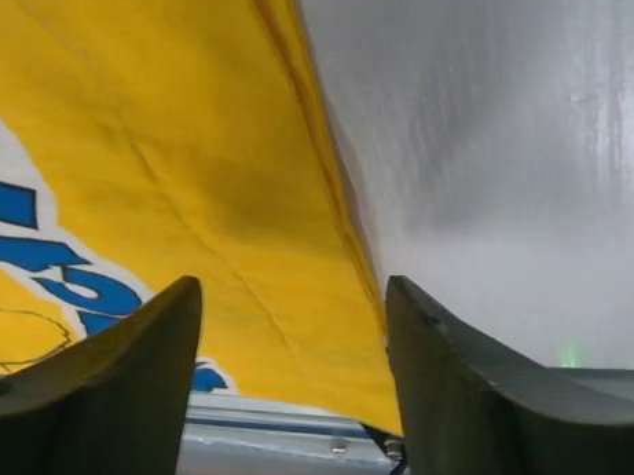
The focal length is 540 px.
sideways move to the cloth @ (96, 127): Left 51 mm
